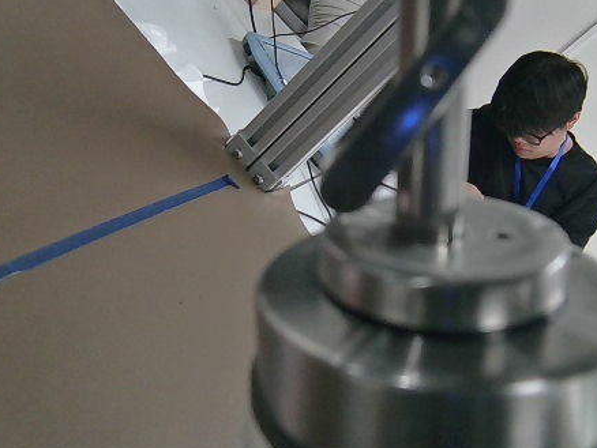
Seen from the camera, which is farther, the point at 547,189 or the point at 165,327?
the point at 547,189

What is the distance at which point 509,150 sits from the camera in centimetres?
158.5

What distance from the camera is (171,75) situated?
0.653 meters

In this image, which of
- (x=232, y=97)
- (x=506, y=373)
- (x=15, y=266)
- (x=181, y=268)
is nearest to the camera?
(x=506, y=373)

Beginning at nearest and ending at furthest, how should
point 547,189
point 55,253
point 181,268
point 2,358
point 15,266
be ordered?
1. point 2,358
2. point 15,266
3. point 55,253
4. point 181,268
5. point 547,189

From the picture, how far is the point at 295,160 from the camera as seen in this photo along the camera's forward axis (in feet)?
1.991

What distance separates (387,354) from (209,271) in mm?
376

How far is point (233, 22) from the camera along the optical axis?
1142mm

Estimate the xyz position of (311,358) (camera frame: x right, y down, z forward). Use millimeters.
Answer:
(3, 31, 148)

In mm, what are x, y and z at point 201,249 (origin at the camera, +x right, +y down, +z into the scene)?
(-78, 21, 517)

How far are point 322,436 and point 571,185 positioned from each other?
1.566 m

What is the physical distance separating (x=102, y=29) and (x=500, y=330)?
0.571 m

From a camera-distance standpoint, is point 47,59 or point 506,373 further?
point 47,59

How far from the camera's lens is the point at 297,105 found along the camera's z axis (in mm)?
587

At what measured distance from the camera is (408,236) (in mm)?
166

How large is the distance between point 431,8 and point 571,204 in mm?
1550

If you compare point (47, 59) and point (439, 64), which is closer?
point (439, 64)

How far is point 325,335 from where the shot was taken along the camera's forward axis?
0.494 feet

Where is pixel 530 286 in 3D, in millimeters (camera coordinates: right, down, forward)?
(56, 15, 148)

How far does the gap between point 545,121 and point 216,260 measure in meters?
1.190

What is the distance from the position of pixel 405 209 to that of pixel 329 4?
1.421 m

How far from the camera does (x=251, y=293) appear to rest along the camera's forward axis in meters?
0.526

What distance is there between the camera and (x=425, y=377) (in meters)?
0.137
